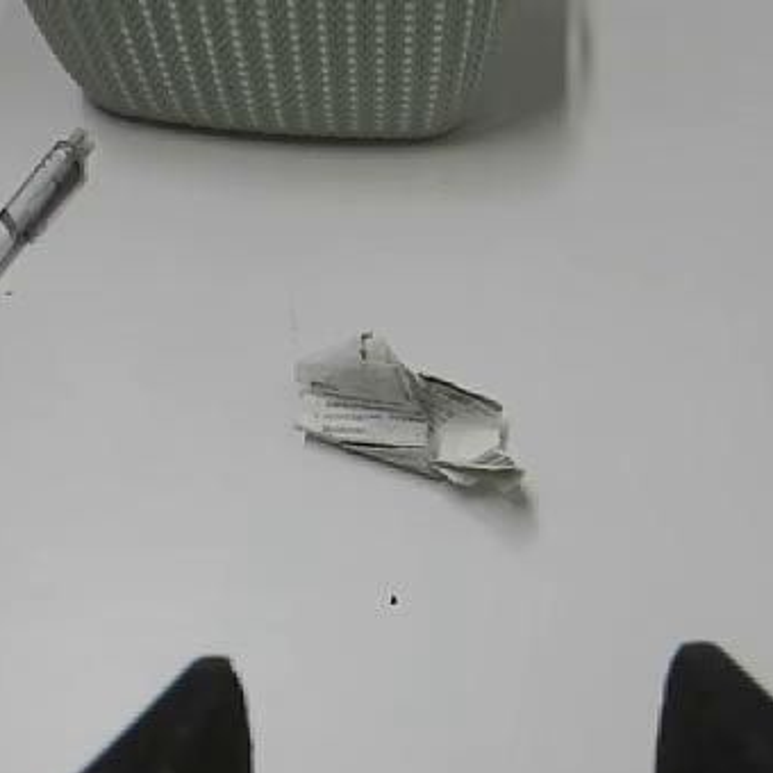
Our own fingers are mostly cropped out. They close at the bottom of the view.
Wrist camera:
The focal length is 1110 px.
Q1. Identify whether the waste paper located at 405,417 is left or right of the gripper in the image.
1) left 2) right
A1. 1

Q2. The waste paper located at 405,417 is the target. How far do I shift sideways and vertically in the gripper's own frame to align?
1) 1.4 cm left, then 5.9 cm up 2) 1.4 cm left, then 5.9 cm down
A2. 2

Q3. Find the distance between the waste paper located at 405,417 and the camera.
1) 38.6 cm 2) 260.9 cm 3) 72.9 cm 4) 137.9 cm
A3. 1

